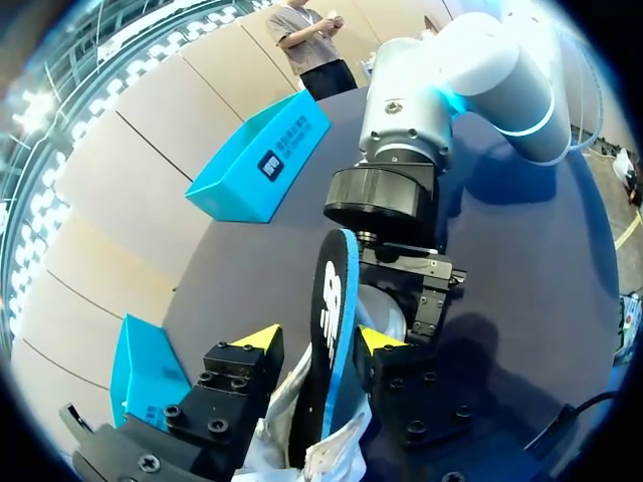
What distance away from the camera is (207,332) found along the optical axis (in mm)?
373

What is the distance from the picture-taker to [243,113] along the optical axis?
1.706 metres

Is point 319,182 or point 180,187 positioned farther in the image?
point 180,187

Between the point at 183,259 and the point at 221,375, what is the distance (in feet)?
6.498

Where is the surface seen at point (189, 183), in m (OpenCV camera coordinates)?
(-1.119, -0.540, 1.521)

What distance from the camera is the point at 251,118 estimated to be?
62.8 cm

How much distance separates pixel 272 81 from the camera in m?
1.777

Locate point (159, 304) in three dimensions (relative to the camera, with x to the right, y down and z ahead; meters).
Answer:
(-1.715, 0.627, 1.732)

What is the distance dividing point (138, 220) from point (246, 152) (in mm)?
1603

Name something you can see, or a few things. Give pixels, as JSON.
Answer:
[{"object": "insole", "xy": [330, 331]}]

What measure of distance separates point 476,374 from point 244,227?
1.708 ft

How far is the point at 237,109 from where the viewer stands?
164.8 centimetres

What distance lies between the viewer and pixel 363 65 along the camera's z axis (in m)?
1.121

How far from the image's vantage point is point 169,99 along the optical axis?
3.711ft

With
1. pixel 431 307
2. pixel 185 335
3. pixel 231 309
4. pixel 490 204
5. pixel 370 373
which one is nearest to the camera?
pixel 370 373

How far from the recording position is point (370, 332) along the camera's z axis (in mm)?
98

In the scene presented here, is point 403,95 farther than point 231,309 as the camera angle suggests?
No

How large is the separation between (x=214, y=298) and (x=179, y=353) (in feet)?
0.639
